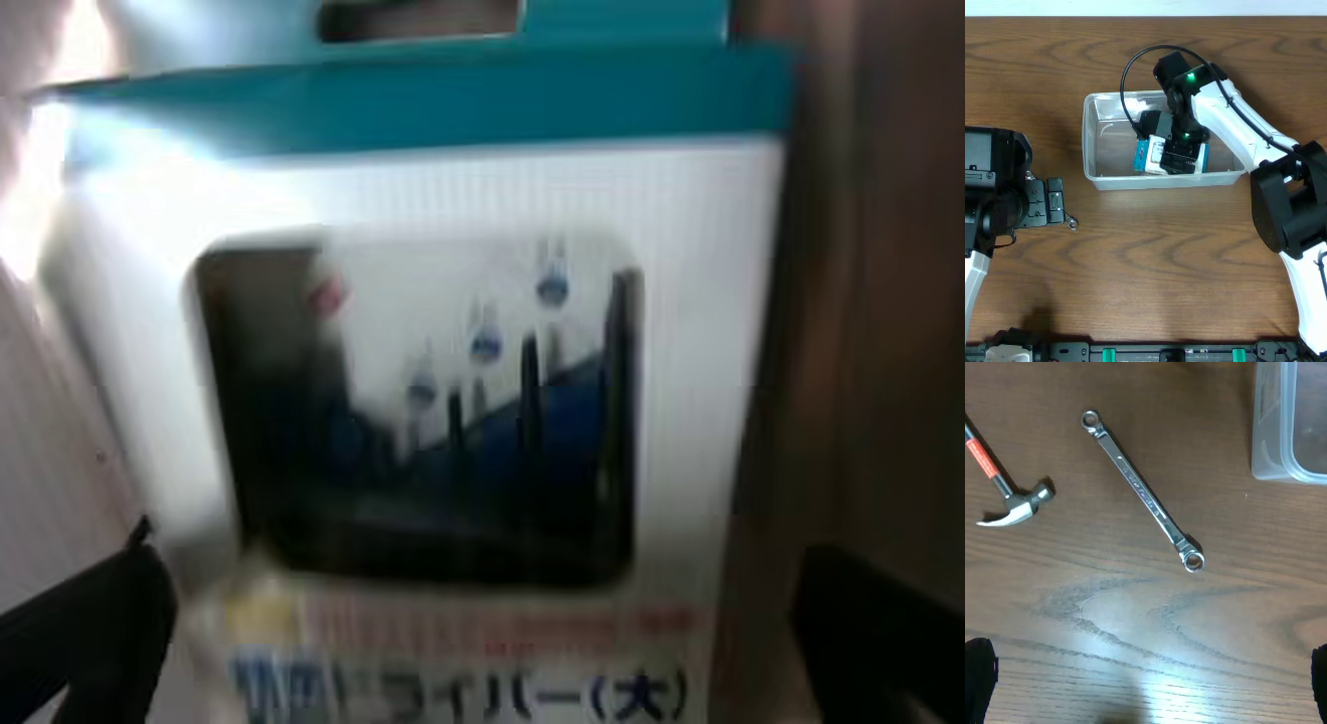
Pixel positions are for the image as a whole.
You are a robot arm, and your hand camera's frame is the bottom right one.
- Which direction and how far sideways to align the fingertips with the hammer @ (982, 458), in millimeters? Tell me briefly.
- Looks like 144mm to the left.
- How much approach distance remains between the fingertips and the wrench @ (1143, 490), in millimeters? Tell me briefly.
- Around 204mm to go.
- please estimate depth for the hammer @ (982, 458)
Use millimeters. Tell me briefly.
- The camera is 271mm from the hammer @ (982, 458).
